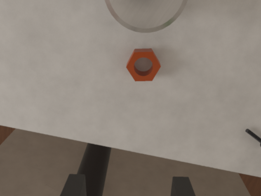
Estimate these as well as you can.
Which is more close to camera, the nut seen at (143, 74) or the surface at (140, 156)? It looks like the nut seen at (143, 74) is nearer.
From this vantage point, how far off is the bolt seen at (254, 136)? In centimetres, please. 35.3 centimetres, roughly.
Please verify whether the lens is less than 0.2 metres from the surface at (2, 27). Nope.
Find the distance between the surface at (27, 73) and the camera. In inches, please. Roughly 13.3 inches from the viewpoint.
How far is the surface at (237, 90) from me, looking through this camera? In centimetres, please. Somewhere near 33.6 centimetres.
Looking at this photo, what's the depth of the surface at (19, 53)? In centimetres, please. Looks like 32.7 centimetres.
